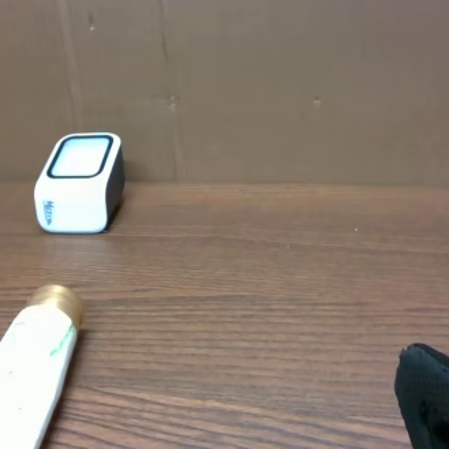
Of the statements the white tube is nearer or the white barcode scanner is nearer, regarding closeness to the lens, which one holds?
the white tube is nearer
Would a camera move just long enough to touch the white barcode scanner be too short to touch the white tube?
no
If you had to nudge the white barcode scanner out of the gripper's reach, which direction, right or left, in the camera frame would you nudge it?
left
